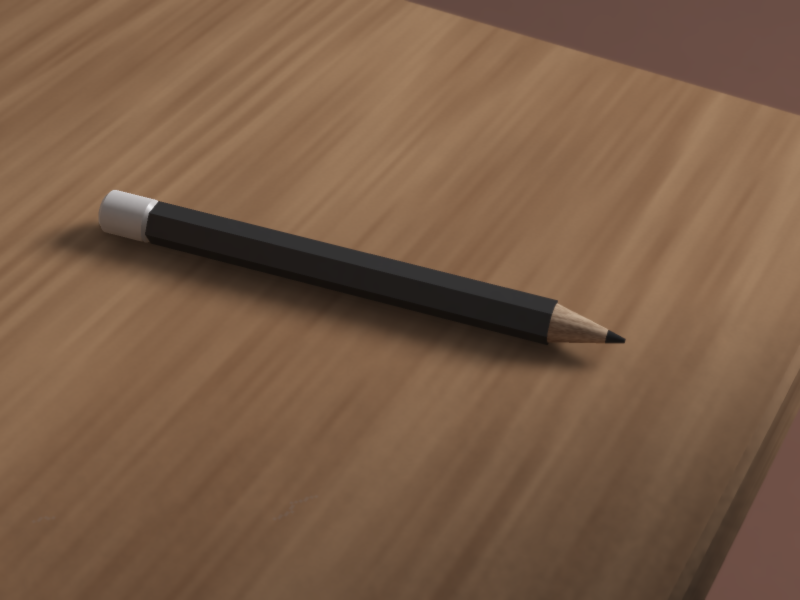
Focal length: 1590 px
Between the pencil at column 348, row 271 and the point at column 575, row 318, how far is it?
5.1 centimeters

Between the point at column 455, row 213 and the point at column 399, row 272, how far is it?
3.9 centimeters

Between the point at column 509, row 299 and the point at column 343, row 282, how far is it?
3.7 centimeters

Between the point at column 272, row 274 and the point at column 395, row 356, how far is it?
3.8 centimeters

